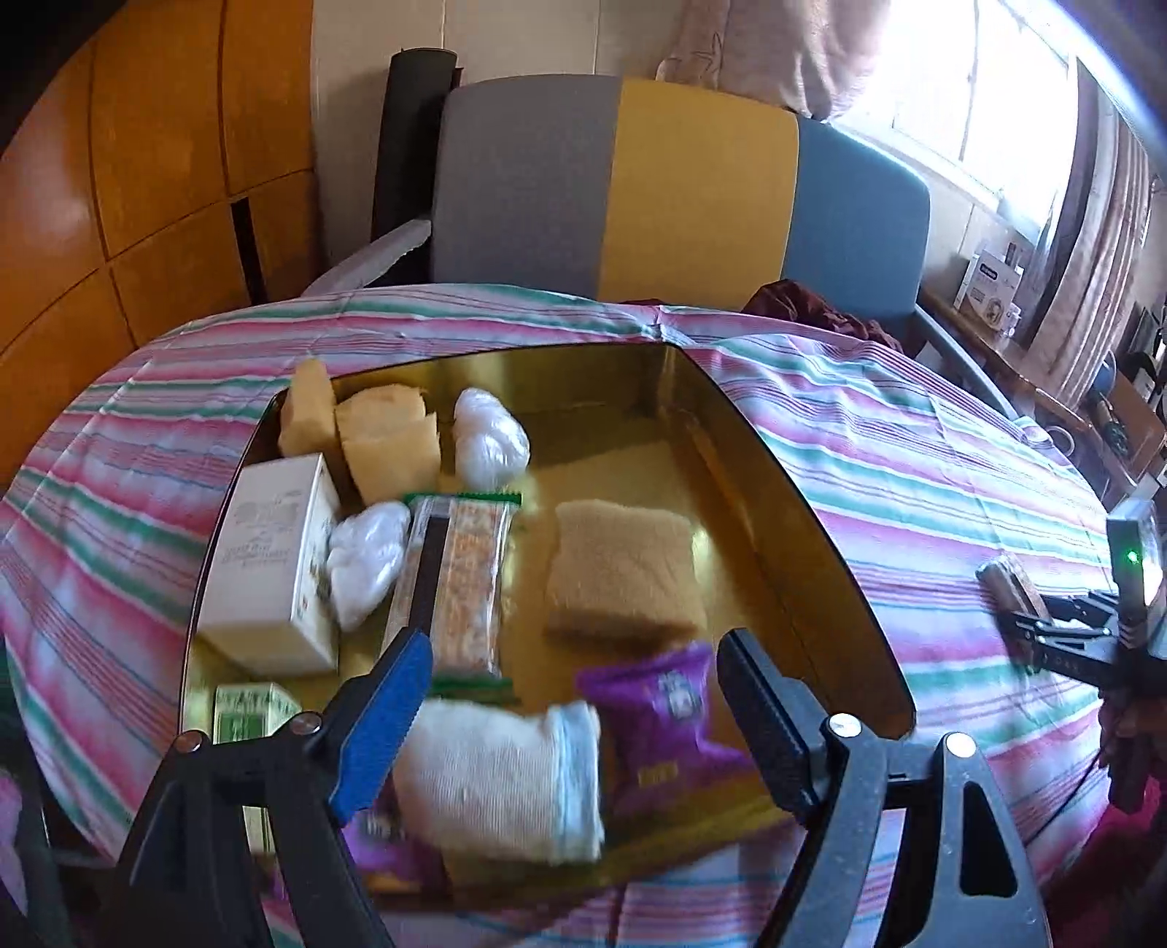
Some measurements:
What's the depth to the gold tray? Use cm. Return JSON. Answer: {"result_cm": 30.2}
So how far away from us is the white carton @ (265, 613) in this picture? Use cm. Return JSON. Answer: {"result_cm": 13.9}
How wide do my fingers need to spread to hold the yellow sponge @ (621, 567)? Use cm. Return JSON. Answer: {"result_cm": 5.8}
How distant is the yellow sponge @ (621, 567) from the white carton @ (265, 613)? Use cm. Return JSON. Answer: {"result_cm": 14.4}
What is the depth value of the purple snack pouch @ (654, 706)? Use cm. Return JSON. Answer: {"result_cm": 14.1}
